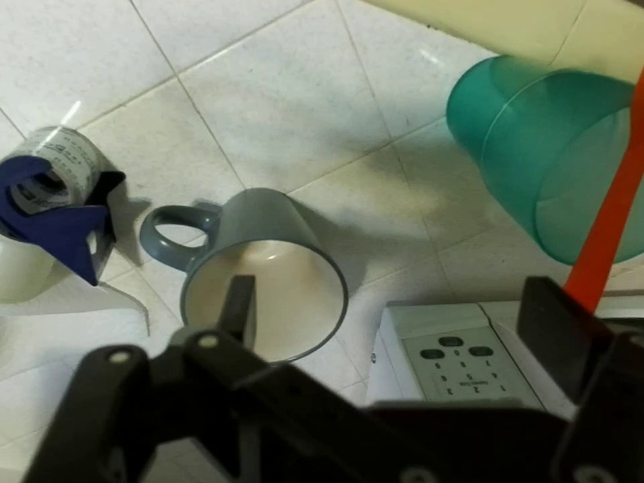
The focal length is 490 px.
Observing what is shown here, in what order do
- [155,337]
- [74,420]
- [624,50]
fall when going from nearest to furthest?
1. [74,420]
2. [624,50]
3. [155,337]

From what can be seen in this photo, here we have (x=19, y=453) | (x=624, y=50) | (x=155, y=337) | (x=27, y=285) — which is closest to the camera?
(x=27, y=285)

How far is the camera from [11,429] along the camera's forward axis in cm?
45.6

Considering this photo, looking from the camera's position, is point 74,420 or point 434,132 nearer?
point 74,420

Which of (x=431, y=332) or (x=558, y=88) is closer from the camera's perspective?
(x=558, y=88)

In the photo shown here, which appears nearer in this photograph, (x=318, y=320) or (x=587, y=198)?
(x=587, y=198)

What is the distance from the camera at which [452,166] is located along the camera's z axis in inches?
14.78

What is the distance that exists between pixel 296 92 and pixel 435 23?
9.9 centimetres

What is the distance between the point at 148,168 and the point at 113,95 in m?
0.05

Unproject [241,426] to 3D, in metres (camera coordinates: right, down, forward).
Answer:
(-0.016, 0.036, 0.095)

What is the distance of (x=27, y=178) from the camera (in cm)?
28.4

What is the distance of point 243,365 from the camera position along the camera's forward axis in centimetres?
10.4

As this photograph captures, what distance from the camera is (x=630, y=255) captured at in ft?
0.87

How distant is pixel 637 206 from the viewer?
25.6 cm

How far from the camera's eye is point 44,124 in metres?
0.31

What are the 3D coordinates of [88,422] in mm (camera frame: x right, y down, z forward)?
(-42, 32, 86)

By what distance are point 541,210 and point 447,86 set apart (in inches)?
5.69

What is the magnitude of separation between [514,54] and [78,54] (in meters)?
0.28

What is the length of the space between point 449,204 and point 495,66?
0.11 meters

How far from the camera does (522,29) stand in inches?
13.23

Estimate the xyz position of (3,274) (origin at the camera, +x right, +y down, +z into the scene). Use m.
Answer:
(-0.207, 0.021, 0.308)

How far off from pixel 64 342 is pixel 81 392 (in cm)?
36.5

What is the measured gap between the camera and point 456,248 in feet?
1.37
